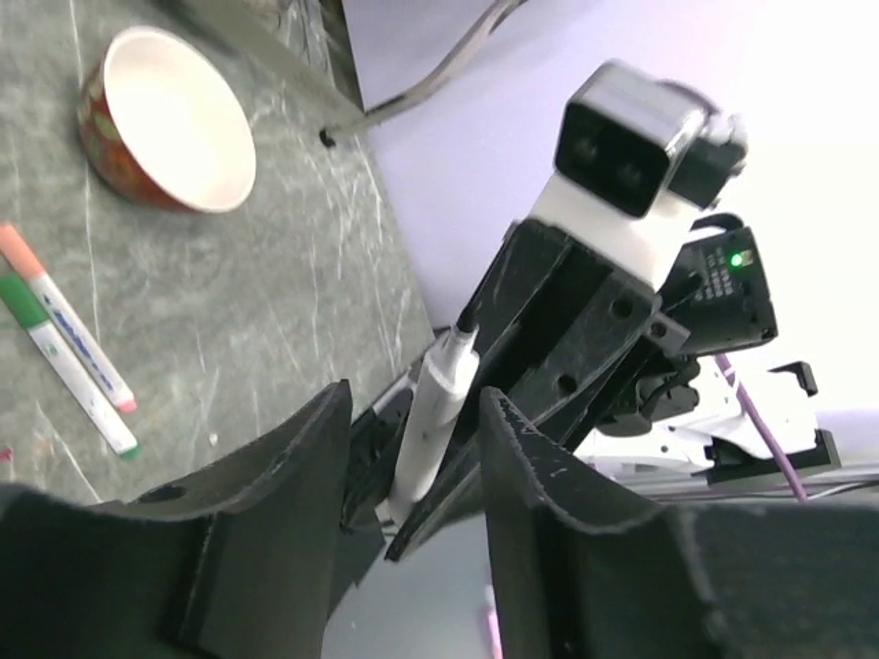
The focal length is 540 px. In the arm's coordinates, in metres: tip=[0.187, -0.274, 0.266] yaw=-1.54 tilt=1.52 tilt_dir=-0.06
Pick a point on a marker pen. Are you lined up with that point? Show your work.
Marker pen: pixel (29, 316)
Spot straight below the gripper: left of the picture
Offset right in the picture ≈ -0.007 m, ignoring height (the point only appears right of the landing spot because of the viewpoint)
Offset up in the picture ≈ 0.096 m
Picture right, in the arm's axes = (cos(yaw), sin(yaw)) = (cos(-1.54), sin(-1.54)) = (0.031, -1.000)
Picture up, in the arm's axes = (-sin(yaw), cos(yaw)) = (1.000, 0.031)
Move = offset right × picture right + offset up × picture up = -0.007 × (0.031, -1.000) + 0.096 × (1.000, 0.031) = (0.096, 0.010) m
New position = tip + move = (0.187, -0.274) + (0.096, 0.010) = (0.283, -0.264) m
Length of the move = √(0.096² + 0.010²) = 0.097 m
Lined up (within 0.02 m)? 0.097 ≥ 0.02, so no
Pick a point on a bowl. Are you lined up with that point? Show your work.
Bowl: pixel (166, 136)
Spot straight below the gripper: left of the picture
Offset right in the picture ≈ 0.009 m
Offset up in the picture ≈ 0.259 m
Picture right, in the arm's axes = (cos(yaw), sin(yaw)) = (cos(-1.54), sin(-1.54)) = (0.031, -1.000)
Picture up, in the arm's axes = (-sin(yaw), cos(yaw)) = (1.000, 0.031)
Move = offset right × picture right + offset up × picture up = 0.009 × (0.031, -1.000) + 0.259 × (1.000, 0.031) = (0.259, -0.001) m
New position = tip + move = (0.187, -0.274) + (0.259, -0.001) = (0.446, -0.275) m
Length of the move = √(0.259² + (-0.001)²) = 0.259 m
Lined up (within 0.02 m)? 0.259 ≥ 0.02, so no
